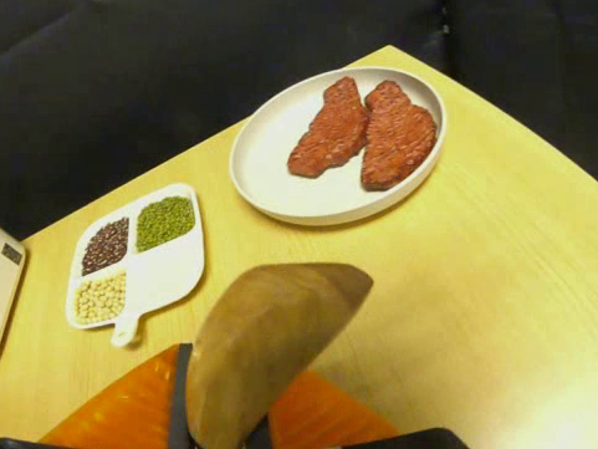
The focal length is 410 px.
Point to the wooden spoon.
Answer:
(257, 343)

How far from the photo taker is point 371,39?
0.61 m

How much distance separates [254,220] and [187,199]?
0.273 ft

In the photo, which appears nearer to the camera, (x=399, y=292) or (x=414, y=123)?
(x=399, y=292)

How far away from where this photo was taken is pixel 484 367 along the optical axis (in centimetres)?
19.6

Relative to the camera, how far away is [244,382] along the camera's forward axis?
92mm

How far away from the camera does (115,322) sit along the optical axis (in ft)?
0.98

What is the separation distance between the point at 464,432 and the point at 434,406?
0.03 metres

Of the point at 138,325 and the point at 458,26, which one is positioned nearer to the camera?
the point at 138,325

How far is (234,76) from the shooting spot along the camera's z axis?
1.788ft

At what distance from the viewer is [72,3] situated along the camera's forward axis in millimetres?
371

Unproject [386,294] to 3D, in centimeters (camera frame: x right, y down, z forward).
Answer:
(5.7, 5.1, 25.2)

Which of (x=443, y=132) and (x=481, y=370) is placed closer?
(x=481, y=370)

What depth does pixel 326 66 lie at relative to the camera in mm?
604

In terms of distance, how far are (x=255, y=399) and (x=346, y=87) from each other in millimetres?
354

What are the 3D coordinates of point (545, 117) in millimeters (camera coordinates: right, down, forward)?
(492, -203, 642)

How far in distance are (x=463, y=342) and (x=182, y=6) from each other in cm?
52.6

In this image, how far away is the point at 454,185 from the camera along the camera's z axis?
284 mm
